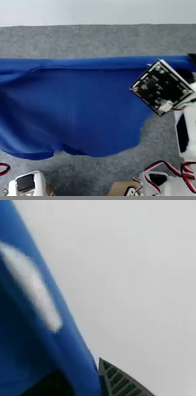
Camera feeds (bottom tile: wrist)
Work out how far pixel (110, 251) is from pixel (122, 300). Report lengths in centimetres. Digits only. 10.3
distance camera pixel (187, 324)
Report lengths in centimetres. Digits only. 55.5
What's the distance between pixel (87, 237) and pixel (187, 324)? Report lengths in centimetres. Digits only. 25.4
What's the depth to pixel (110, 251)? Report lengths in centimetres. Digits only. 51.1
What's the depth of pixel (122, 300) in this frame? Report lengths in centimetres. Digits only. 56.4
